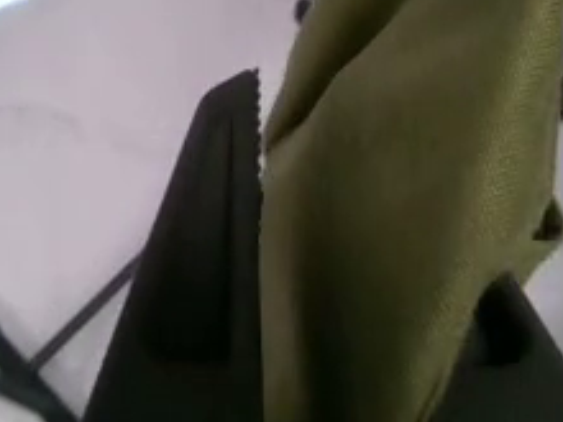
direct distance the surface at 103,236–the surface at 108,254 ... 3 cm
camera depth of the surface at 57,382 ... 116 cm
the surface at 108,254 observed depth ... 123 cm
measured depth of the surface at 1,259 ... 125 cm
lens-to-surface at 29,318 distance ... 120 cm
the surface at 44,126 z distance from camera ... 134 cm
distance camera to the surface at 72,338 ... 118 cm
